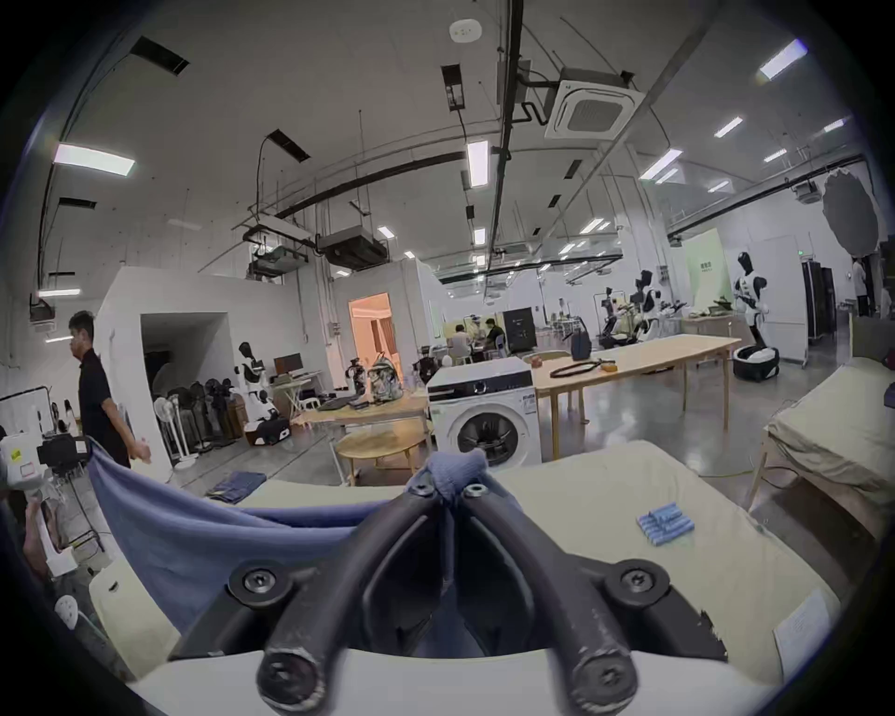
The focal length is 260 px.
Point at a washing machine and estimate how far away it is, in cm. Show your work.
Position in the image: (483, 406)
Opposite edges: (433, 424), (536, 408)
Apparent span = √((536 − 433)² + (424 − 408)²) = 104 px
Real span ≈ 58.8 cm
Distance = focal length × real span / apparent span = 260 × 58.8 / 104 = 147.0 cm
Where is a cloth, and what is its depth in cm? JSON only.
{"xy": [237, 485], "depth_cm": 90.5}
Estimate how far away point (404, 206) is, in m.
7.30
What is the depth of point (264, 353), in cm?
478.7
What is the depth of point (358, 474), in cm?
218.4
